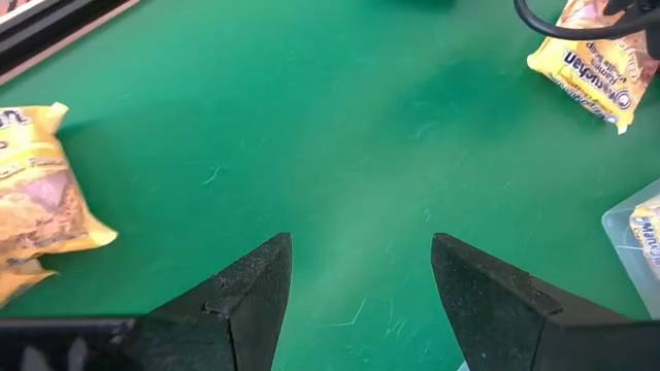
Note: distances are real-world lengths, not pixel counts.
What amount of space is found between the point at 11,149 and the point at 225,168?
139 mm

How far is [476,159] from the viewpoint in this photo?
341mm

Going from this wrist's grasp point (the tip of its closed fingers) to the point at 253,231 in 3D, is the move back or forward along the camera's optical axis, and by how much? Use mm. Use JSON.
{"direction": "forward", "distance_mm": 178}

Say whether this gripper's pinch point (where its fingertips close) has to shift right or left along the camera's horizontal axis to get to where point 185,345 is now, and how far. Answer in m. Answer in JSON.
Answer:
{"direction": "left", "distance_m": 0.030}

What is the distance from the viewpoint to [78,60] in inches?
10.97

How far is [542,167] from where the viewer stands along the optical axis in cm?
35.6

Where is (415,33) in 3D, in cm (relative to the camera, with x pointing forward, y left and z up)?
(34.8, -8.6, 16.3)

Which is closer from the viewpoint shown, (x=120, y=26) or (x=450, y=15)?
(x=120, y=26)

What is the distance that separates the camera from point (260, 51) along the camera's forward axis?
0.312 m

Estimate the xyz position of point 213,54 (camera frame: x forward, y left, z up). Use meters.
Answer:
(0.303, 0.108, 0.123)

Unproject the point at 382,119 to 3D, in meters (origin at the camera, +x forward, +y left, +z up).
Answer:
(0.327, -0.048, 0.069)

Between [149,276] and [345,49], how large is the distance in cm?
27.1

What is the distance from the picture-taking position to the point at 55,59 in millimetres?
275

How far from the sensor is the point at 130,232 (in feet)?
0.879

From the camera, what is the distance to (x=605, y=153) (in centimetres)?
37.6

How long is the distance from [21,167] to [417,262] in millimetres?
312

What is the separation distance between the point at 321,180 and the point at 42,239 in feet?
0.672

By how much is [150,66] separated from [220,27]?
72 millimetres

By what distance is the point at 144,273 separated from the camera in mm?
266

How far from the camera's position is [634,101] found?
362mm

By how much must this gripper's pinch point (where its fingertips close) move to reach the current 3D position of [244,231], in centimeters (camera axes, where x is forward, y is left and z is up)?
(17.7, 8.5, -1.7)

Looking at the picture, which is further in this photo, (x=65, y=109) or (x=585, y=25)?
(x=585, y=25)

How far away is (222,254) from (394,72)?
23.9 cm

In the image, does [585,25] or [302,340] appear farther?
[585,25]

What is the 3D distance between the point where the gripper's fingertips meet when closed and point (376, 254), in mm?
203
